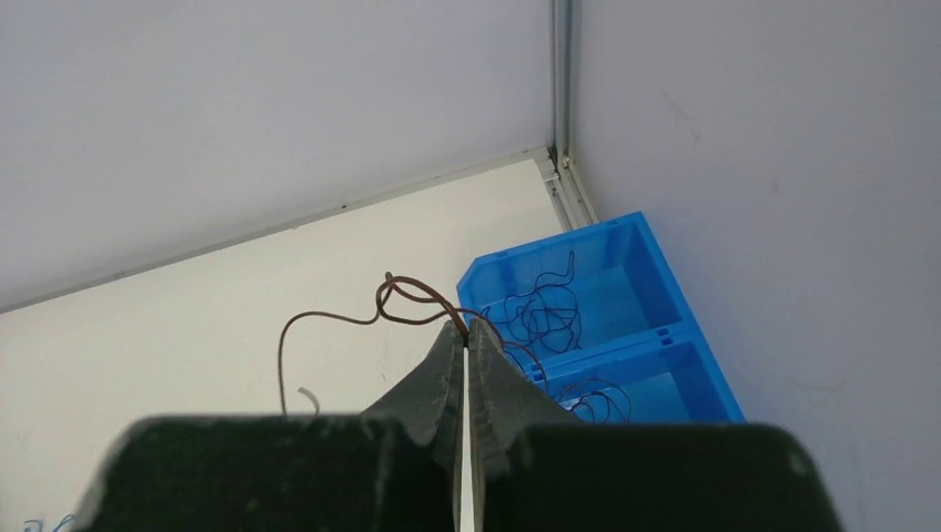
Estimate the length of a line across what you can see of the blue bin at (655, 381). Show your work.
Physical span ≈ 16.9 cm
Opposite edges: (548, 379), (722, 376)
Span in the image = sqrt((722 - 548)^2 + (379 - 376)^2) = 174 px
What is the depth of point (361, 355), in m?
0.655
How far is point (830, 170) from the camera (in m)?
0.261
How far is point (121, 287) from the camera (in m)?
0.776
